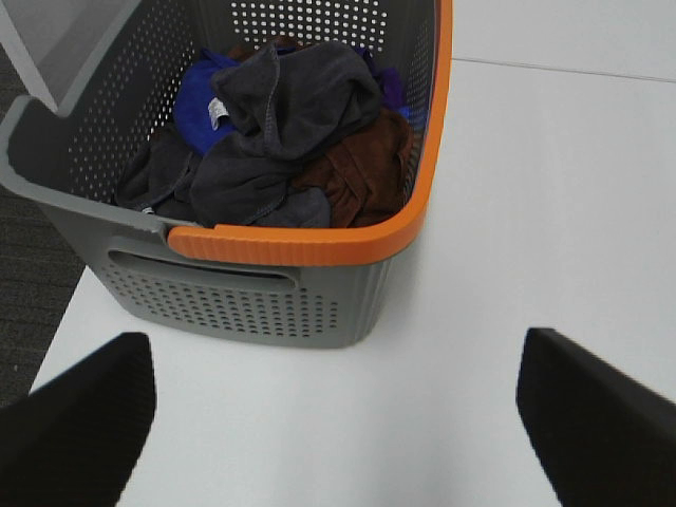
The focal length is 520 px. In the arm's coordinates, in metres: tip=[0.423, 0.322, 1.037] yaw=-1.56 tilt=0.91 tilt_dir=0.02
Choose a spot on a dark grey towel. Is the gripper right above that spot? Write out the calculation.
Dark grey towel: pixel (297, 100)
Where the gripper would land: (327, 495)
Gap right in the picture ≈ -0.031 m
Gap up in the picture ≈ 0.302 m
Picture right, in the arm's axes = (cos(yaw), sin(yaw)) = (cos(-1.56), sin(-1.56)) = (0.011, -1.000)
Picture up, in the arm's axes = (-sin(yaw), cos(yaw)) = (1.000, 0.011)
Move = gap right × picture right + gap up × picture up = -0.031 × (0.011, -1.000) + 0.302 × (1.000, 0.011) = (0.302, 0.034) m
New position = tip + move = (0.423, 0.322) + (0.302, 0.034) = (0.725, 0.356) m
Length of the move = √(0.302² + 0.034²) = 0.304 m
Lined up (within 0.02 m)? 0.304 ≥ 0.02, so no
